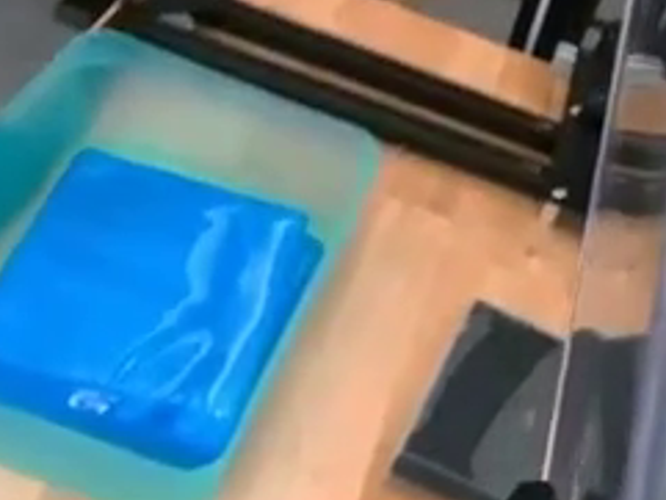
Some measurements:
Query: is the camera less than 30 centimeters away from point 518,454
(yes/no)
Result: No
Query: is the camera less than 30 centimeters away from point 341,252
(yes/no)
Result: No
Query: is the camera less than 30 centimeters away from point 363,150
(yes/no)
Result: No
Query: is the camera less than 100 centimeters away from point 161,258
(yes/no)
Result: Yes
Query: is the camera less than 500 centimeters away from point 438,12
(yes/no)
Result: Yes
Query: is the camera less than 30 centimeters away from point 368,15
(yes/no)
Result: No
